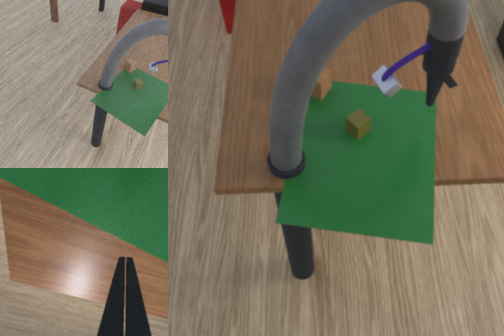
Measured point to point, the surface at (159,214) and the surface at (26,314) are 2.361 meters apart.
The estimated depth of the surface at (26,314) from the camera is 2.281 meters.
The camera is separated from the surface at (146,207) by 0.189 meters.
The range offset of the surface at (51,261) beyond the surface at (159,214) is 0.114 meters.
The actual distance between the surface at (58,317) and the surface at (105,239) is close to 2.119 meters.
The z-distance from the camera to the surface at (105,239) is 0.244 meters.
